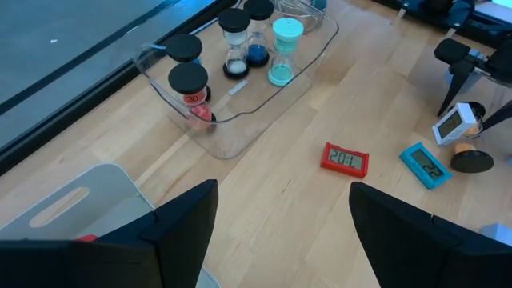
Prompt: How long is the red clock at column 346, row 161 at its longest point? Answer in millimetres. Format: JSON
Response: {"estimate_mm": 62}

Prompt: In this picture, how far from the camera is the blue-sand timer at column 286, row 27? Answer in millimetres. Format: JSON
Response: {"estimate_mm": 366}

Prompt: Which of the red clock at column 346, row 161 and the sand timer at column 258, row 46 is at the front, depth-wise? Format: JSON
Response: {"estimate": "red clock"}

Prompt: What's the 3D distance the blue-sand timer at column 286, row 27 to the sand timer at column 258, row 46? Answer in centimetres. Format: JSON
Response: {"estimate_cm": 9.1}

